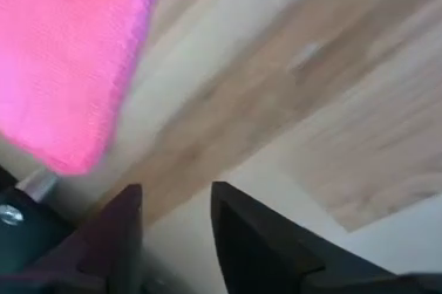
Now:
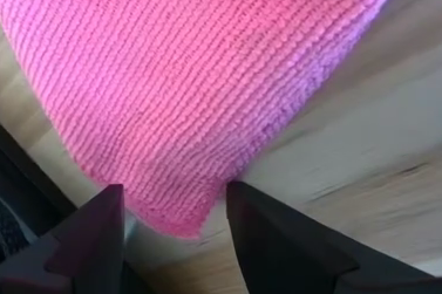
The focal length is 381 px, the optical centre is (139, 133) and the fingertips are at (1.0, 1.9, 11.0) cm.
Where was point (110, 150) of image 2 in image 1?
[23, 119]
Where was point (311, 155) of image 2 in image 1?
[151, 94]
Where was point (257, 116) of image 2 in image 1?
[106, 73]
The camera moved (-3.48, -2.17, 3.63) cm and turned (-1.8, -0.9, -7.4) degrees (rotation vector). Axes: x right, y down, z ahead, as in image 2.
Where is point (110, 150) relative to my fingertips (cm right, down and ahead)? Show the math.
Match in image 1: (23, 119)
Lens distortion: small
Without the rotation = (23, 119) rotated by (1.8, 0.9, 7.4) degrees = (33, 93)
Disparity in x = 33 − 110 = -77 px
Pixels from centre = 33 − 139 = -106 px
Depth = (focal length × move right − pixels from centre × move ahead) / disparity = (381 × (-3.48) − (-106) × 3.63) / (-77) = (-1325.88 − (-384.78)) / (-77) = -941.1 / (-77) = 12.2 cm
Right of the camera = (x − centre x) × depth / focal length = (110 − 139) × 12.2 / 381 = -0.9 cm
Down from the camera = (y − centre y) × depth / focal length = (150 − 133) × 12.2 / 381 = 0.5 cm
From the fingertips = (right, down, depth) − fingertips = (-0.9, 0.5, 12.2) − (1.0, 1.9, 11.0) = (-1.9, -1.4, 1.2) cm
Between the fingers? no
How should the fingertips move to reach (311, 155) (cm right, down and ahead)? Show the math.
Match in image 1: (151, 94)
Lens distortion: small
Without the rotation = (151, 94) rotated by (1.8, 0.9, 7.4) degrees = (163, 84)
Disparity in x = 163 − 311 = -148 px
Pixels from centre = 163 − 139 = 24 px
Depth = (focal length × move right − pixels from centre × move ahead) / disparity = (381 × (-3.48) − 24 × 3.63) / (-148) = (-1325.88 − 87.12) / (-148) = -1413 / (-148) = 9.5 cm
Right of the camera = (x − centre x) × depth / focal length = (311 − 139) × 9.5 / 381 = 4.3 cm
Down from the camera = (y − centre y) × depth / focal length = (155 − 133) × 9.5 / 381 = 0.5 cm
From the fingertips = (right, down, depth) − fingertips = (4.3, 0.5, 9.5) − (1.0, 1.9, 11.0) = (3.3, -1.4, -1.5) cm
Between the fingers? maybe
